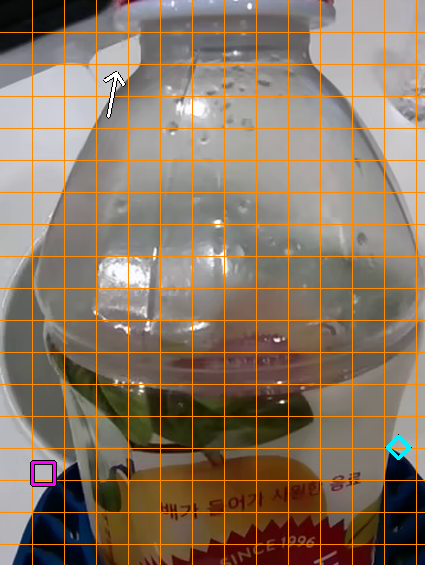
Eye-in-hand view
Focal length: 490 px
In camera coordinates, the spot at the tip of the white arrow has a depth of 74.3 cm.
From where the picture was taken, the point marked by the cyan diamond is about 43.8 cm away.
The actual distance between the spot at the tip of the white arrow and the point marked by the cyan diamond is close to 64.2 cm.
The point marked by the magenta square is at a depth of 45.9 cm.
